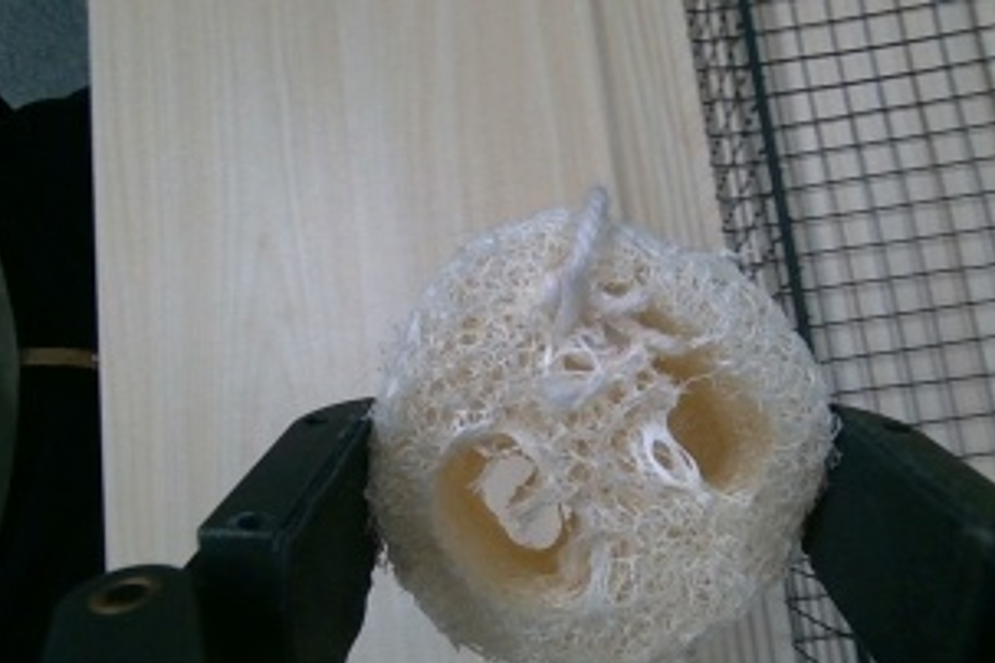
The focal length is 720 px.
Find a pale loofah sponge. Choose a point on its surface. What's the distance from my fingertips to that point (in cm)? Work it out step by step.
Where the fingertips would meet: pixel (580, 435), depth ≈ 11.2 cm
Pale loofah sponge: pixel (599, 444), depth ≈ 7.7 cm
Forward = object depth − fingertip depth = 7.7 − 11.2 = -3.5 cm
Right of the fingertips ≈ -0.1 cm
Down from the fingertips ≈ -0.1 cm
Distance = √(forward² + right² + down²) = √((-3.5)² + (-0.1)² + (-0.1)²) = 3.5 cm
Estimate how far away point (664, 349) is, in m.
0.075
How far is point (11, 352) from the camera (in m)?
0.371
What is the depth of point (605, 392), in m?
0.077
